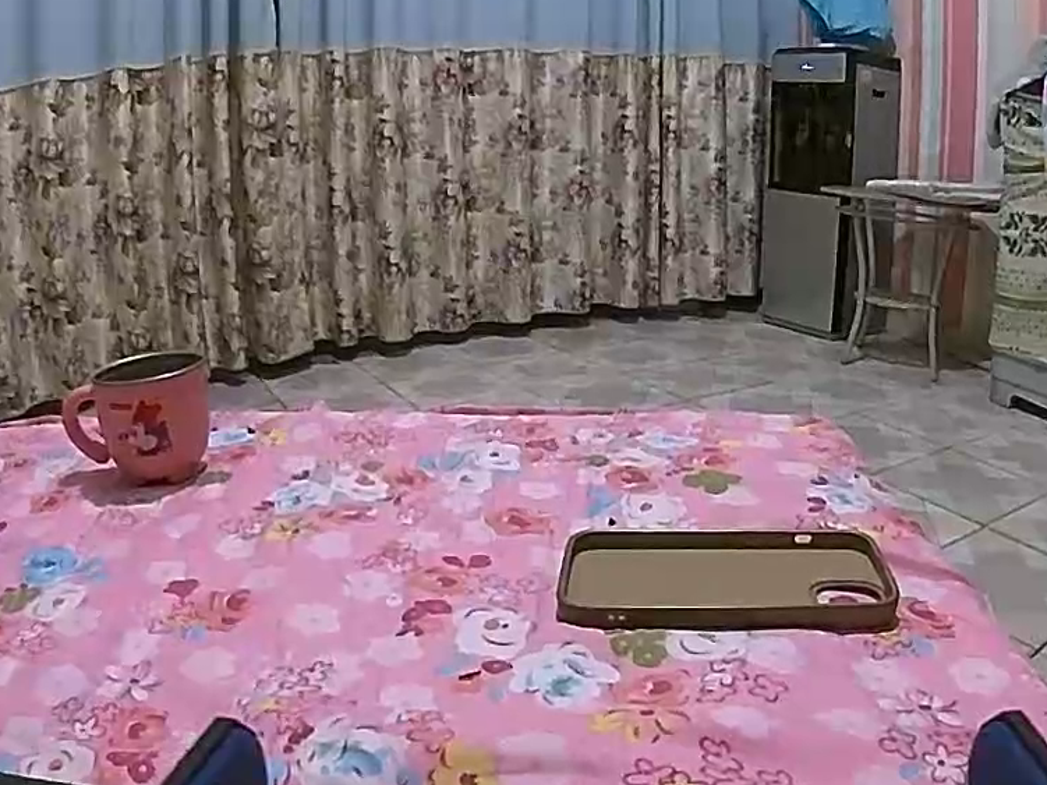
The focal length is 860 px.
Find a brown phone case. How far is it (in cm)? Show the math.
Location: (729, 582)
Edges: (558, 579), (895, 581)
Apparent size = sqrt((895 - 558)^2 + (581 - 579)^2) = 337 px
Actual size ≈ 15.6 cm
Distance from the camera = focal length * actual size / apparent size = 860 * 15.6 / 337 = 39.8 cm
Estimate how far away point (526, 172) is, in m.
2.686
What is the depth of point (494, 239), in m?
2.718
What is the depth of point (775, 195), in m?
2.976
